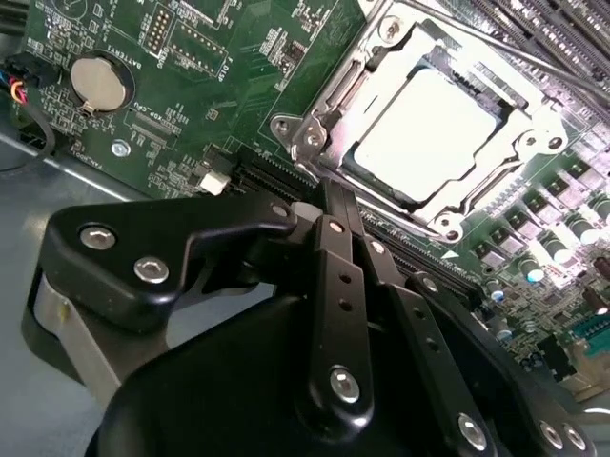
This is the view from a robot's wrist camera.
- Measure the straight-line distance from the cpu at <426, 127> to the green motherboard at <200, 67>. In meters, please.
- 0.087 meters
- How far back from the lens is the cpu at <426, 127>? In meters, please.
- 0.140 meters
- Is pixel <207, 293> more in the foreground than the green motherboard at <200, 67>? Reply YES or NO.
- YES
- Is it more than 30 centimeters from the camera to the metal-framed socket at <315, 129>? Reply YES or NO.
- NO
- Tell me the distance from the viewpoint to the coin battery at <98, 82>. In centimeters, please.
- 13.9 centimeters
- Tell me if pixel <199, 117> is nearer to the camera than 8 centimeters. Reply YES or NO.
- NO
